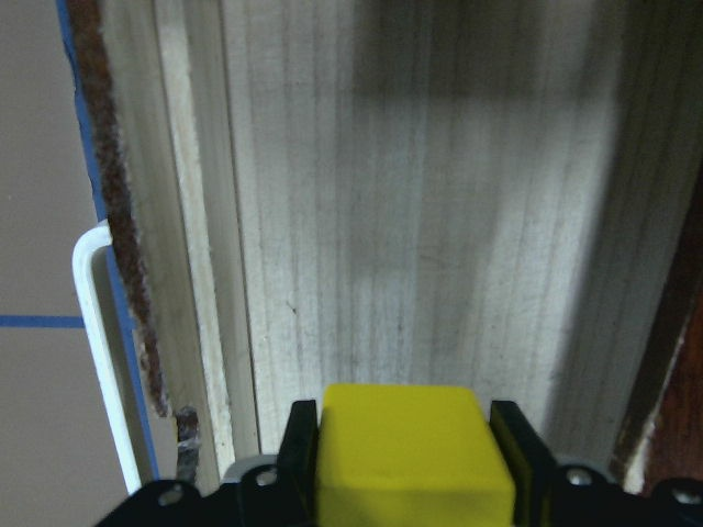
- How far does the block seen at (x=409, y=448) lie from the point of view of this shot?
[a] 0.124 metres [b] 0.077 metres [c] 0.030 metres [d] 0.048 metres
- a
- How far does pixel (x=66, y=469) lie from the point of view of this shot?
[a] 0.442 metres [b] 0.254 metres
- a
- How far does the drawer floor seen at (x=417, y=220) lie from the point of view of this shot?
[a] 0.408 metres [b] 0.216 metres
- b
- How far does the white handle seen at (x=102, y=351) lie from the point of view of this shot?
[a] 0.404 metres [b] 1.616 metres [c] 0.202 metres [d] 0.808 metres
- c
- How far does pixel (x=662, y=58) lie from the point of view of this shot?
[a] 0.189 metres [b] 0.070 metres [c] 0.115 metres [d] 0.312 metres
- a
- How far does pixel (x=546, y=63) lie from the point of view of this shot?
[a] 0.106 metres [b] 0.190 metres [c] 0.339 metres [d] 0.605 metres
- b
